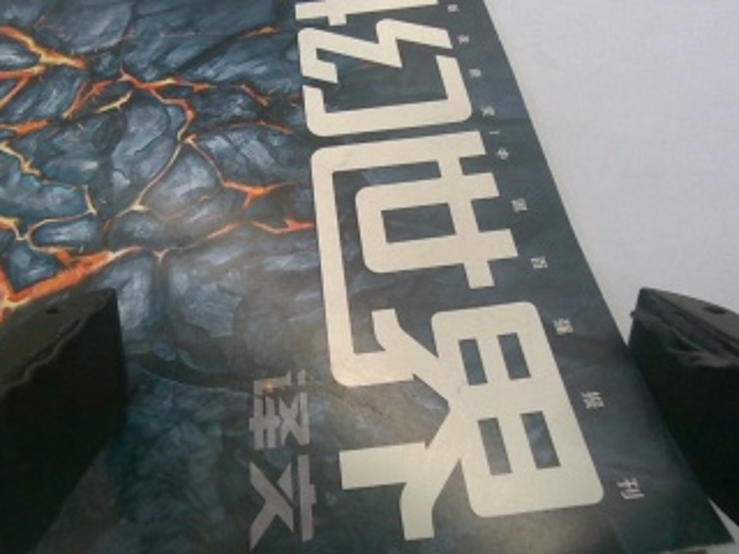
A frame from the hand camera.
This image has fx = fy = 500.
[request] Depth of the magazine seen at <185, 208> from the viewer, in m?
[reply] ~0.110m.
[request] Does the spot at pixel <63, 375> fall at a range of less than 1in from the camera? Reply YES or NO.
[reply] NO.
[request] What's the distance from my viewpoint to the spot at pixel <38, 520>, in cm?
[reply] ~5.9cm.
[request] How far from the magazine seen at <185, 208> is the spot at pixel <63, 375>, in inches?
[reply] ~2.1in.
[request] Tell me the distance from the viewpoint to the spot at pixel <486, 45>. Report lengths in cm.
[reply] ~13.5cm.
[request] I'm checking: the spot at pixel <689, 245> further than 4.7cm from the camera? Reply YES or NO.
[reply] YES.
